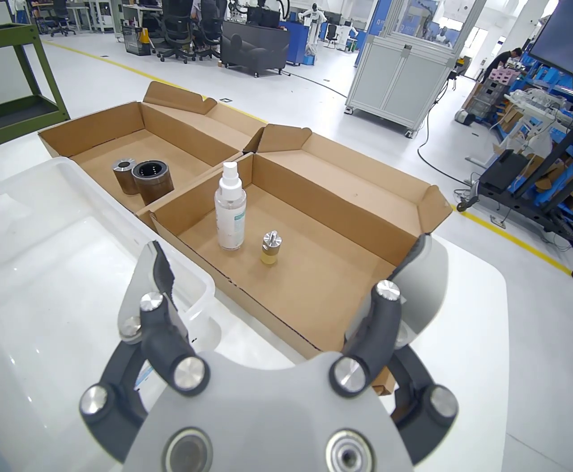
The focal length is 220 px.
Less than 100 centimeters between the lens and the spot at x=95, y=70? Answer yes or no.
No
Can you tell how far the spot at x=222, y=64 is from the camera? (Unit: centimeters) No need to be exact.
327 centimeters
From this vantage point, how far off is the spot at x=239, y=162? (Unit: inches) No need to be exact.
15 inches
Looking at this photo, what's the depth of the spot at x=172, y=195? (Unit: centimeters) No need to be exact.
29 centimeters
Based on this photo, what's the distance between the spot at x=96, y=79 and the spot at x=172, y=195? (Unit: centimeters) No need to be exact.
317 centimeters
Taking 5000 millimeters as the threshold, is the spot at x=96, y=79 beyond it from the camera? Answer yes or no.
No
